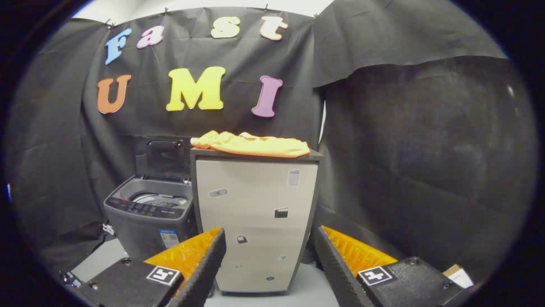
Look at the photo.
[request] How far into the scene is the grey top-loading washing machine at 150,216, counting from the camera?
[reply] approximately 46.4 centimeters
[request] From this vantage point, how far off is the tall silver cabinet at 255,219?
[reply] approximately 52.9 centimeters
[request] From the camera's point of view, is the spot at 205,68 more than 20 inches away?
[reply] yes
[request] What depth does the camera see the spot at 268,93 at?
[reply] approximately 107.7 centimeters
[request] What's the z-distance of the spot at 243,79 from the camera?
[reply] approximately 102.3 centimeters
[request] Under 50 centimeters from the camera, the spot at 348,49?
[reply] no
